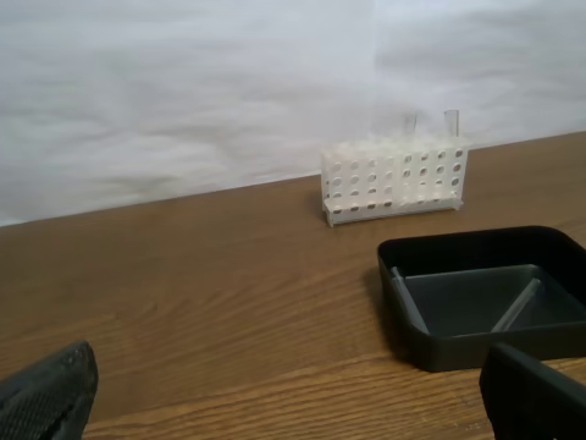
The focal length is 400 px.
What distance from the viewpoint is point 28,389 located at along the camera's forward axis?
7.3cm

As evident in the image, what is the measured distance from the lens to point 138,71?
52.6 cm

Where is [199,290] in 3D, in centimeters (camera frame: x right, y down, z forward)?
(-9.8, 7.4, 41.5)

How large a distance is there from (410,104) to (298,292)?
0.41 meters

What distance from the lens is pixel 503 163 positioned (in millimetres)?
654

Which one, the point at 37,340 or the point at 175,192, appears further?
the point at 175,192

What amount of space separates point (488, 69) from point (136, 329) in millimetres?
650

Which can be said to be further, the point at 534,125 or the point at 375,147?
the point at 534,125

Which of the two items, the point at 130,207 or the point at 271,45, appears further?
the point at 130,207

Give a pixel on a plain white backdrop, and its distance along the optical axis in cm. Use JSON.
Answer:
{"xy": [148, 99], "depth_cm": 54.7}

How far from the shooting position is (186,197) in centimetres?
62.1

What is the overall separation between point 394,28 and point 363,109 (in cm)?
12.3

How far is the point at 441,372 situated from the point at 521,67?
582 mm

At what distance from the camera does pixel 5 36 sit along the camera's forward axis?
1.548 ft

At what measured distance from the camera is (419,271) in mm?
404

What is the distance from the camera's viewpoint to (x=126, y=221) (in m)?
0.56

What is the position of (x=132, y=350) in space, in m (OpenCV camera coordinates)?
(-0.142, 0.115, 0.347)

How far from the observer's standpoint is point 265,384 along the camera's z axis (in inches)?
12.07
